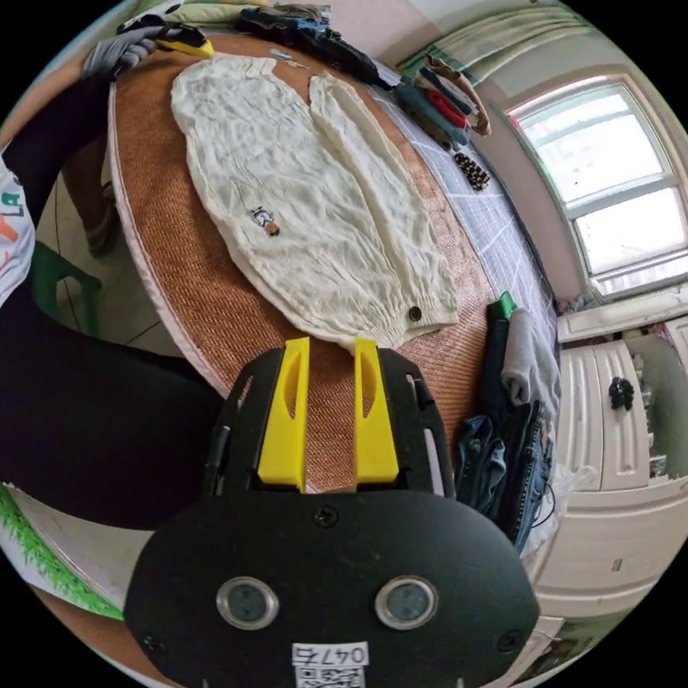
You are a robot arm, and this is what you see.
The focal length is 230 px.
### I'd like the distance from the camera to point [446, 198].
0.717 m.

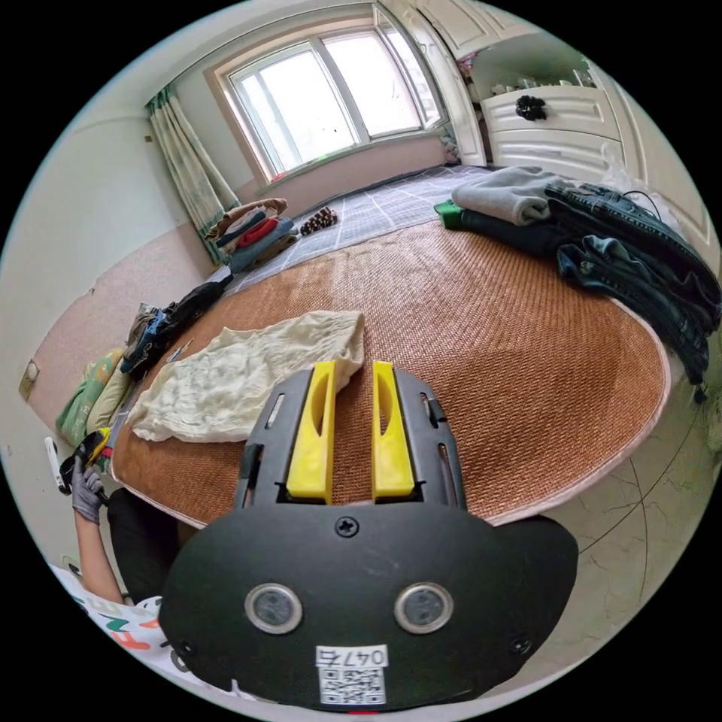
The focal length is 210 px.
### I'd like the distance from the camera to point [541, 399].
0.217 m.

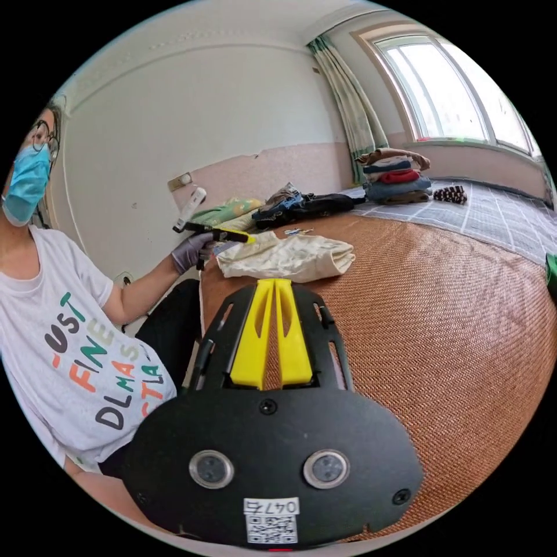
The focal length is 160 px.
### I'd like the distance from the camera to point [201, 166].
1.375 m.

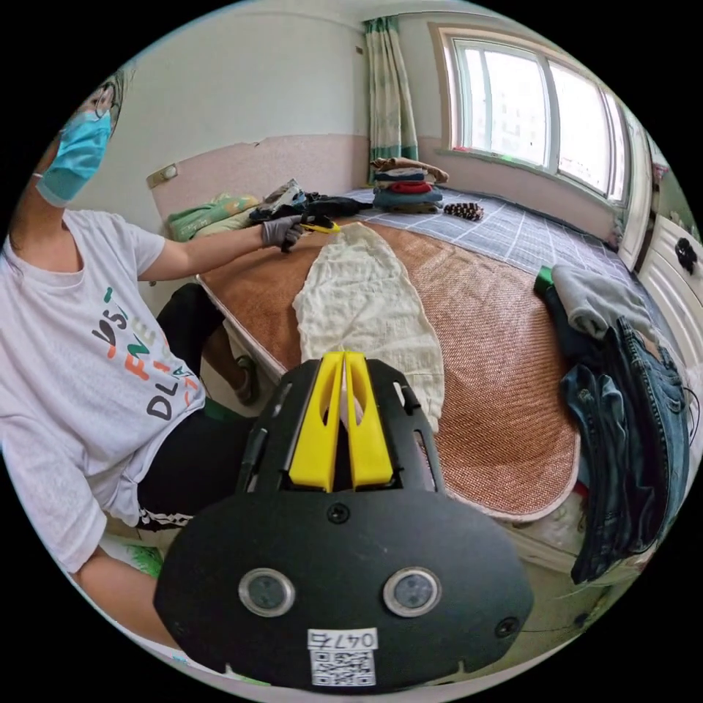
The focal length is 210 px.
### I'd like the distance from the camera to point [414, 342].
0.442 m.

